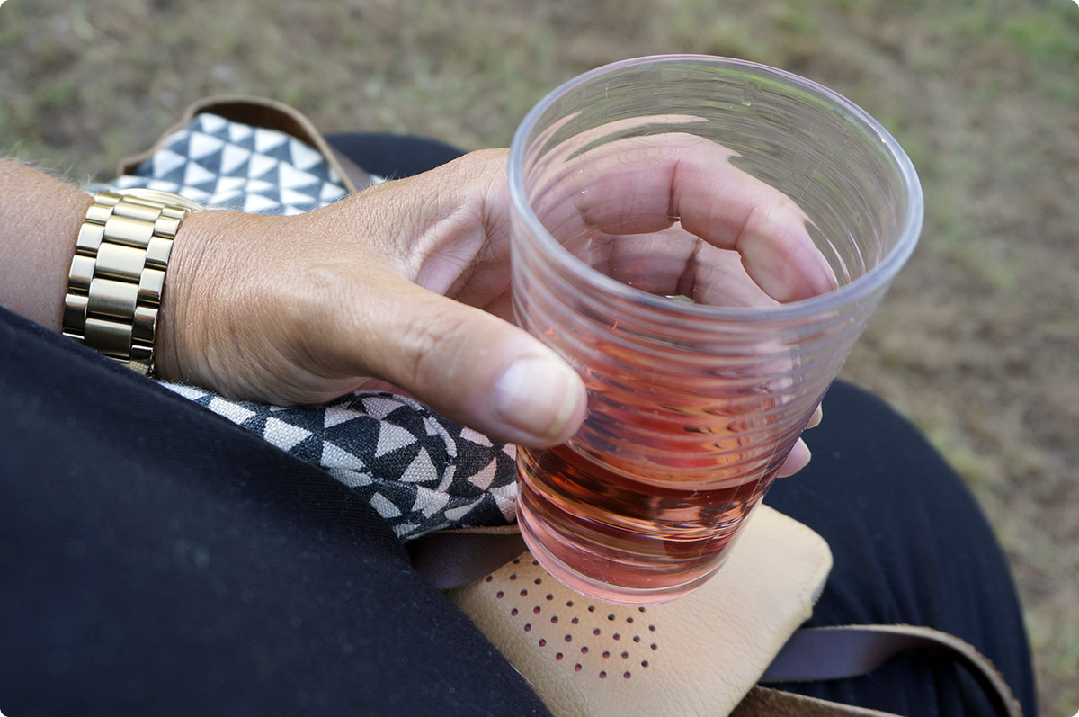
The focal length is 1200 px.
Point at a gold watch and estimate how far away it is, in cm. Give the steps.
Pixel: (122, 271)
Opposite edges: (104, 354), (141, 189)
Span in pixels = √((141 − 104)² + (354 − 189)²) = 169 px
Physical span ≈ 4.3 cm
Depth = focal length × physical span ÷ span in pixels = 1200 × 4.3 ÷ 169 = 30.5 cm
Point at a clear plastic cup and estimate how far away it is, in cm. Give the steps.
Pixel: (686, 302)
Opposite edges: (609, 600), (751, 65)
Span in pixels = √((751 − 609)² + (600 − 65)²) = 554 px
Physical span ≈ 12.2 cm
Depth = focal length × physical span ÷ span in pixels = 1200 × 12.2 ÷ 554 = 26.4 cm
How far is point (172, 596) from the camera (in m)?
0.238
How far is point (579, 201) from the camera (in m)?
0.279
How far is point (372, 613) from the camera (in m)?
0.260
